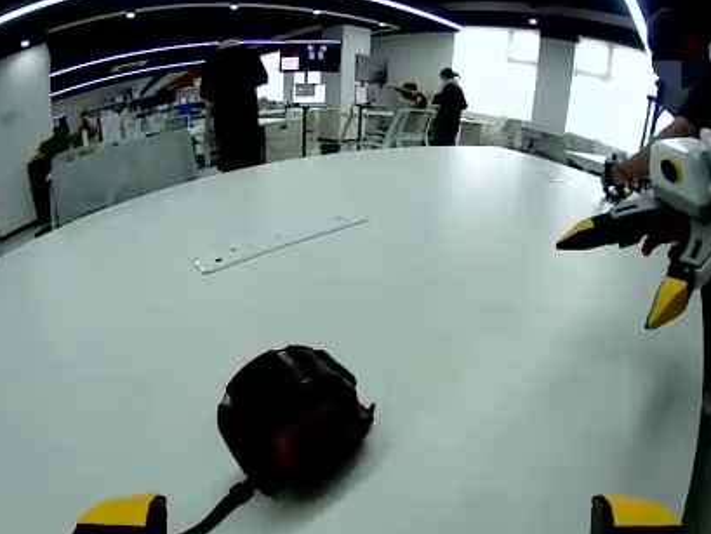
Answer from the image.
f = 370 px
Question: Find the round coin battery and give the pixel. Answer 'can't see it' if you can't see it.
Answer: can't see it

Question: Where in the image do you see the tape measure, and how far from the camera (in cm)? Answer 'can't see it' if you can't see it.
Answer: <292, 416>, 18cm

